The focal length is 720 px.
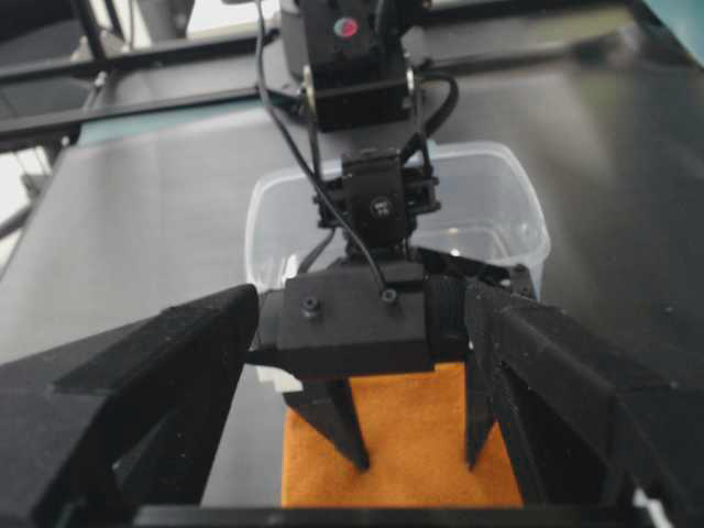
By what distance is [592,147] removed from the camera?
71.3cm

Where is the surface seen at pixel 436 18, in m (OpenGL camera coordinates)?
(0.119, 0.344, -0.960)

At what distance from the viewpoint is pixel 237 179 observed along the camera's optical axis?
0.747 metres

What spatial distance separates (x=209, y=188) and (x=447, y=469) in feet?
1.361

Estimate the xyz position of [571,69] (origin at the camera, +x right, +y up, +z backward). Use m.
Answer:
(0.257, 0.234, -0.819)

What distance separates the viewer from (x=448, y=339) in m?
0.272

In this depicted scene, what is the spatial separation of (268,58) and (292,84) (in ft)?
0.251

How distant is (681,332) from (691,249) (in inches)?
3.83

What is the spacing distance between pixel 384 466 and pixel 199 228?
0.336 m

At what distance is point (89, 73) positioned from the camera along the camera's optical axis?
3.341 ft

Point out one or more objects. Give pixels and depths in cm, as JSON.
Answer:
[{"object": "towel", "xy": [407, 441], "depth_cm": 47.0}]

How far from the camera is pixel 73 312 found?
633mm

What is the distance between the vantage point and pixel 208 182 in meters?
0.751

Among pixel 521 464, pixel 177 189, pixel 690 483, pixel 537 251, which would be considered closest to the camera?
pixel 690 483

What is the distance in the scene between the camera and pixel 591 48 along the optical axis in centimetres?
84.9

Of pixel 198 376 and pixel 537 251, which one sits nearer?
pixel 198 376

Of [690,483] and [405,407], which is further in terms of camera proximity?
[405,407]

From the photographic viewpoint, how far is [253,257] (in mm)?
555
